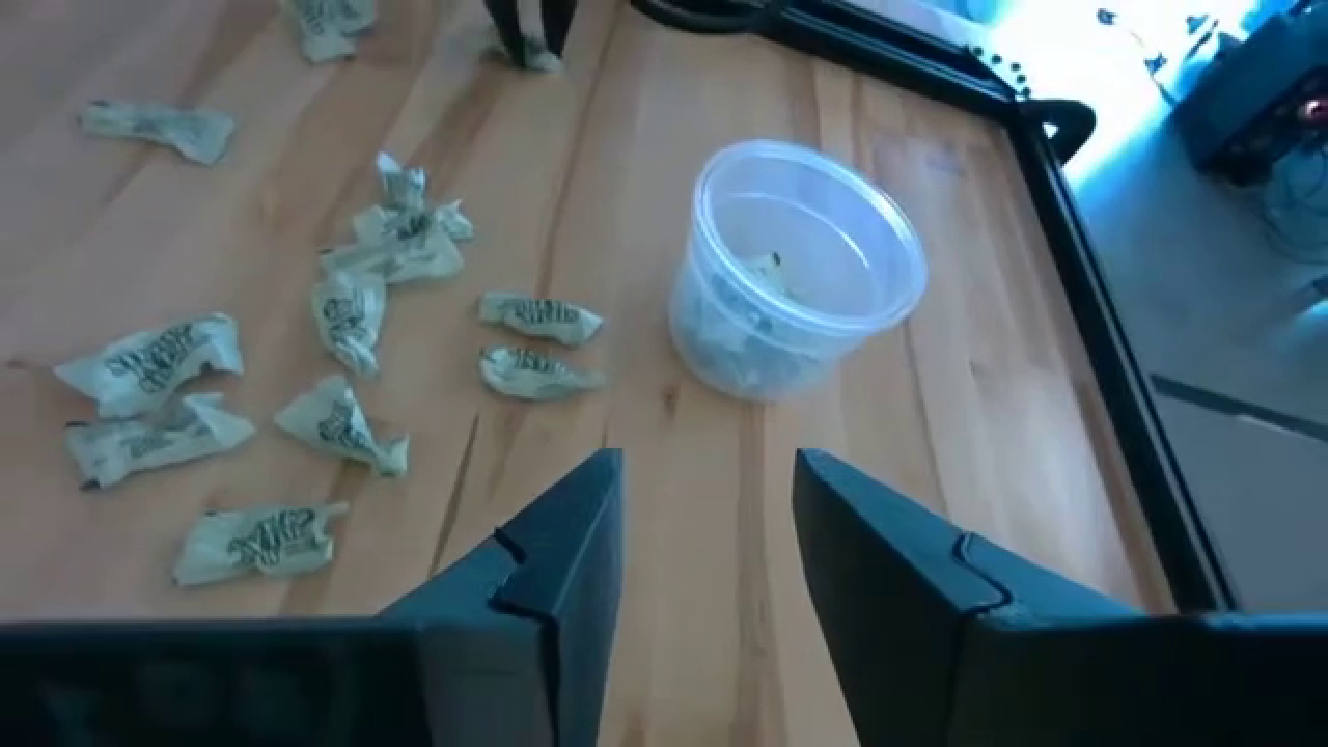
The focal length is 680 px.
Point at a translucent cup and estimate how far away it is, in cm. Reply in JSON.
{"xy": [804, 268], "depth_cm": 34.3}
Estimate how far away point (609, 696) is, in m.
0.238
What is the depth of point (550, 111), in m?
0.408
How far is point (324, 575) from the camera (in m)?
0.232
